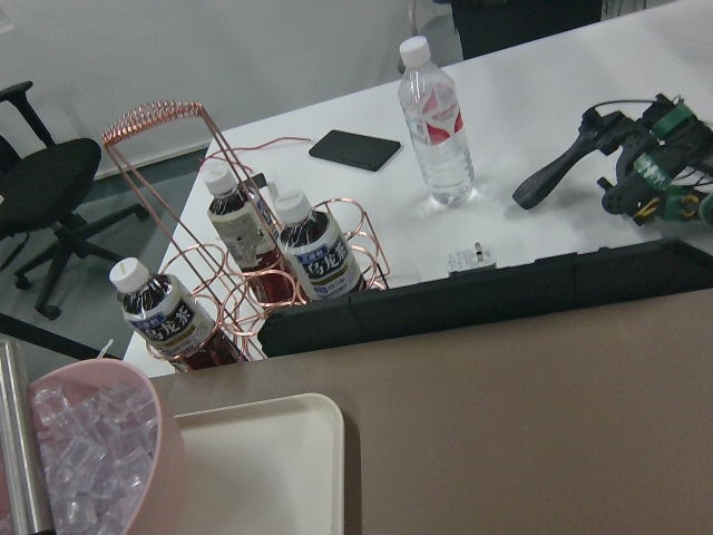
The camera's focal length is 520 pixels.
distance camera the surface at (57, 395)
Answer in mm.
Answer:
It's 395 mm away.
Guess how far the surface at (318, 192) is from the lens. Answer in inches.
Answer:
I'd estimate 33.3 in.
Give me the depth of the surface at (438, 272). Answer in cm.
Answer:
Close to 65.0 cm.
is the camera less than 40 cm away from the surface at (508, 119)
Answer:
No.
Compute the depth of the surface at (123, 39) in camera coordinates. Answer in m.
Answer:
Somewhere near 2.205 m.
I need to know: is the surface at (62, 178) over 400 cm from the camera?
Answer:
No.
